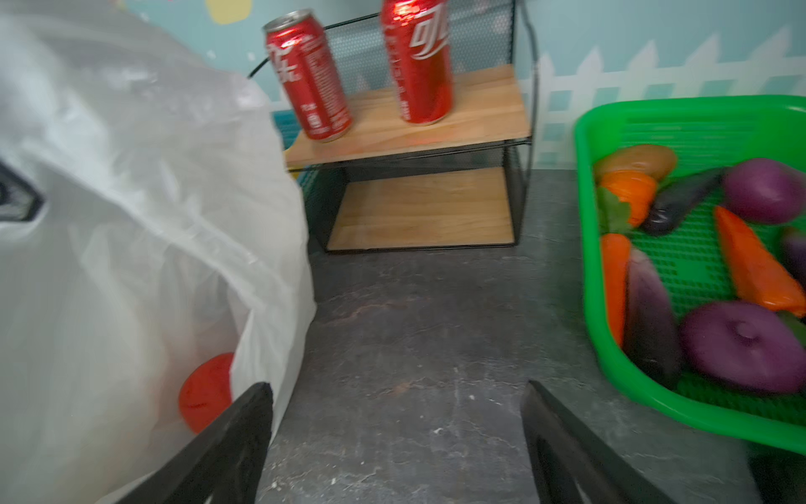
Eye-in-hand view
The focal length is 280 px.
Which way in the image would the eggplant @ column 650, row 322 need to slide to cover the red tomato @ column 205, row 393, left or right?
left
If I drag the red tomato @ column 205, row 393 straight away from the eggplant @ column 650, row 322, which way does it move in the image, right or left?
left
